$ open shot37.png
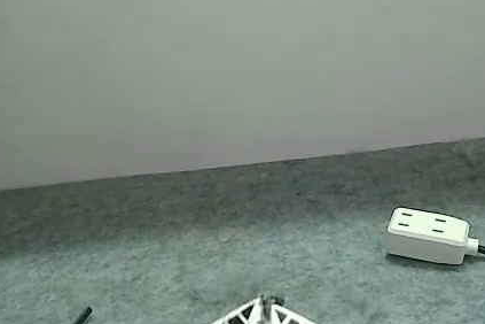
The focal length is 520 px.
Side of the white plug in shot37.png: right.
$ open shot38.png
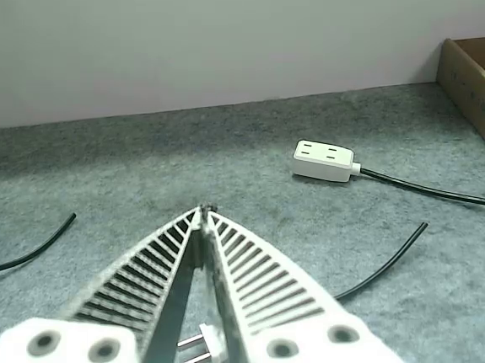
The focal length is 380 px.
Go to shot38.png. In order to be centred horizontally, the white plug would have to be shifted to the left.
